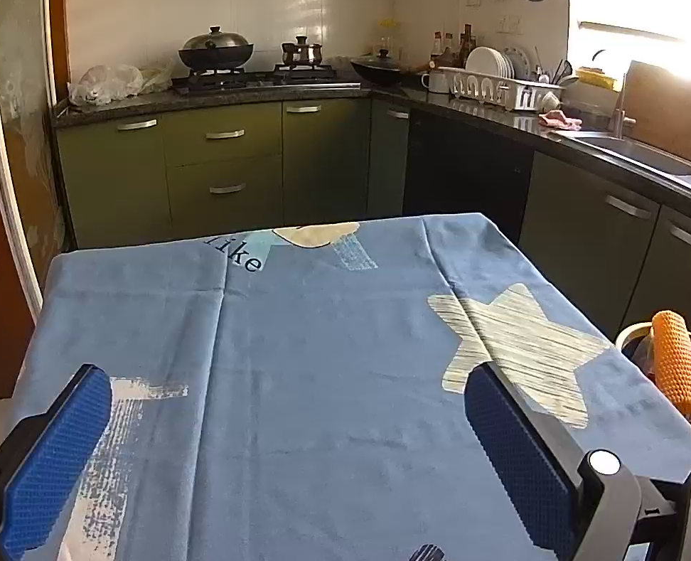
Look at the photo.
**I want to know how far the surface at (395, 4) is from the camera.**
202.5 centimetres

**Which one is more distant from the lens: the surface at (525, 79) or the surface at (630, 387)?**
the surface at (525, 79)

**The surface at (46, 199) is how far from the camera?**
115.9 centimetres

